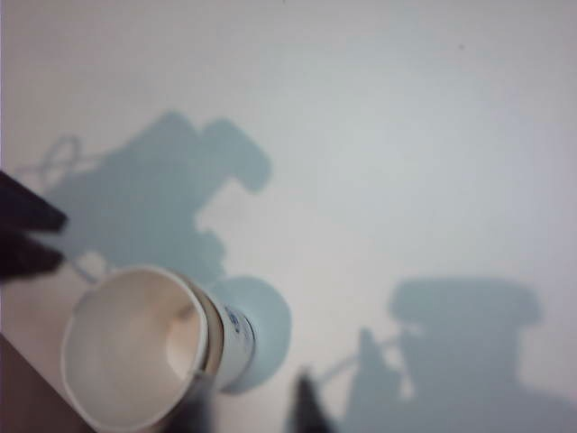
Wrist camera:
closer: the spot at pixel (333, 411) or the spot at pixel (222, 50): The spot at pixel (333, 411).
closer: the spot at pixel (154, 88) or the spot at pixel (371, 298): The spot at pixel (371, 298).
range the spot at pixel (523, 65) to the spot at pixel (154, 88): 0.313 m.
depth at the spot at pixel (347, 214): 0.307 m.
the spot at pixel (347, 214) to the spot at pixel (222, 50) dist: 0.200 m.
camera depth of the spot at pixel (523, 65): 0.310 m.
